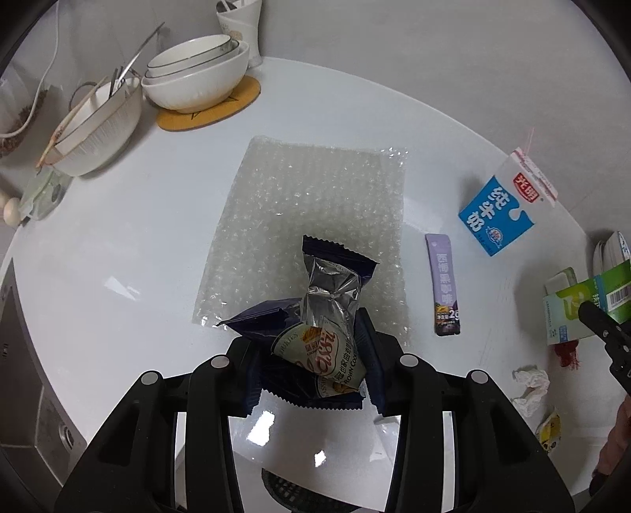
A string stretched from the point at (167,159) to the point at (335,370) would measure 326 mm.
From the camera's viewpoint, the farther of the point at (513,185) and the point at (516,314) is the point at (516,314).
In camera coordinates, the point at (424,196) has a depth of 252 mm.
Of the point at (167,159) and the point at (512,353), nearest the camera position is the point at (512,353).
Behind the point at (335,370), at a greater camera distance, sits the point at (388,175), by 179 mm.
